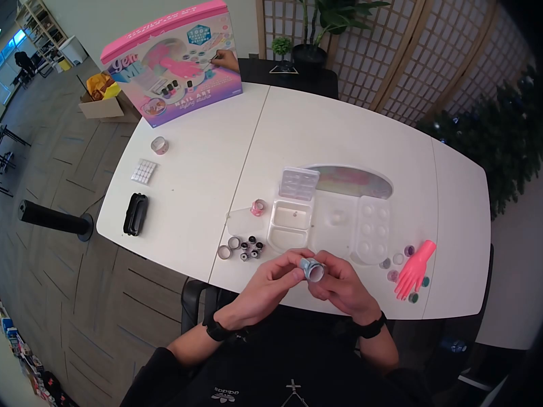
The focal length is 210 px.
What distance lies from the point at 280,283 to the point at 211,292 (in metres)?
0.477

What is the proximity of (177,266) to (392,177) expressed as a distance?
1.925 ft

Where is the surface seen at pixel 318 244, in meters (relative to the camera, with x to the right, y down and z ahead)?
(0.104, 0.091, 0.447)

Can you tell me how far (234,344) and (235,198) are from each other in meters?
0.331

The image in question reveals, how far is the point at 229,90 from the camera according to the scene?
55.5 centimetres

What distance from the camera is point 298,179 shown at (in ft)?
1.329

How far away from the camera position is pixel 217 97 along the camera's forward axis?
560 millimetres

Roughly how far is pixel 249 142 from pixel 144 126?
363 millimetres

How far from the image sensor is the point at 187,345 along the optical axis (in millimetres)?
302

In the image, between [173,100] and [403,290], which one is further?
[173,100]

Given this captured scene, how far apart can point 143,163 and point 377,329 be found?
2.317ft

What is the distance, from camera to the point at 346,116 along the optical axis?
0.563m

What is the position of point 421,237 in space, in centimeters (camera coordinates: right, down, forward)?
(43.1, 9.8, 47.8)

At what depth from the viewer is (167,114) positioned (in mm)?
533

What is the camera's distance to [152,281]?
1168 millimetres

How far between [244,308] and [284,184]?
0.254 metres

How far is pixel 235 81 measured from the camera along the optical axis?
0.529 meters

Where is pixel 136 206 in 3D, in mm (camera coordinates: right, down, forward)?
(-366, 9, 483)

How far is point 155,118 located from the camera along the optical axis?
524 millimetres
